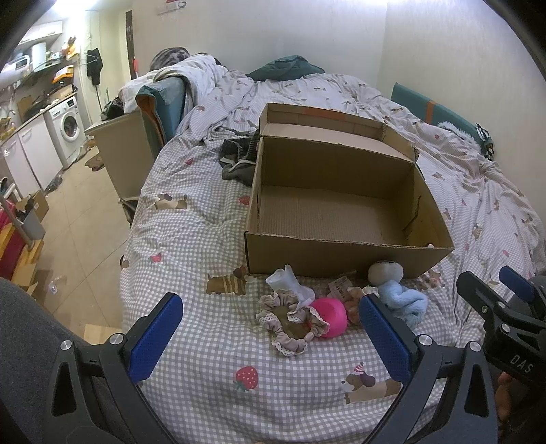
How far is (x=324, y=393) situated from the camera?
0.16 meters

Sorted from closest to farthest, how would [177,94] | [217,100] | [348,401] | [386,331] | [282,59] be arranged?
[386,331] < [348,401] < [177,94] < [217,100] < [282,59]

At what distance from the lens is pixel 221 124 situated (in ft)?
2.01

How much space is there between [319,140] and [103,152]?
0.93 m

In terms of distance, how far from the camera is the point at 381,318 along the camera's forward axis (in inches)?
3.21

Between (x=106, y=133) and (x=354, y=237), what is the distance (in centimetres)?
96.4

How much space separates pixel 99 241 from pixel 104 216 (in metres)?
0.22

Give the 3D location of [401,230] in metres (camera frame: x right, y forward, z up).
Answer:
(0.250, 0.346, 0.004)

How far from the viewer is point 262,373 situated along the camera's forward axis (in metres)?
0.17

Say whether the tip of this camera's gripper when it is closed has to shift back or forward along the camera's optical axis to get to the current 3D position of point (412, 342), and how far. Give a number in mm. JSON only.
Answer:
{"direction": "back", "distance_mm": 71}

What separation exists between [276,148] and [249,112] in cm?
58.0

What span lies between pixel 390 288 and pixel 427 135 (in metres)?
0.97

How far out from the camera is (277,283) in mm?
213

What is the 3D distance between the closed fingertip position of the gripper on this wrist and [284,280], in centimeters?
8.6

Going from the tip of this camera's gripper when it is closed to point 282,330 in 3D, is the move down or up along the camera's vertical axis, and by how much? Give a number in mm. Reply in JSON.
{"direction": "down", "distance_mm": 67}

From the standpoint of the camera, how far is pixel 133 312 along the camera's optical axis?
0.22 metres

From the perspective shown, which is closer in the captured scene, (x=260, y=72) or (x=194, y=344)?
(x=194, y=344)

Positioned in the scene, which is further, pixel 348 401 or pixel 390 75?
pixel 390 75

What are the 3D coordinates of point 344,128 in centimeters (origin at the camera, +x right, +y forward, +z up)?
(17.8, 44.0, 24.9)

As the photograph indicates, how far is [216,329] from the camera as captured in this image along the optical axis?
218 mm

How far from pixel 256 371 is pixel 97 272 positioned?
1080mm

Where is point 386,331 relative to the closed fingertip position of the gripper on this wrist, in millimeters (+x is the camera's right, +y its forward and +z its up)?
(50, -57, -8)

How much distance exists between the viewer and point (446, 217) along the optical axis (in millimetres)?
369

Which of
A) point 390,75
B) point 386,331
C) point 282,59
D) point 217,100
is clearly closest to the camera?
point 386,331

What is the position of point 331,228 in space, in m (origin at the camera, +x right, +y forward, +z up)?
(0.100, 0.338, 0.006)

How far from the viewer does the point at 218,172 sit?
0.44m

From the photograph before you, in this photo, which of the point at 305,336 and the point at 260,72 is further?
the point at 260,72
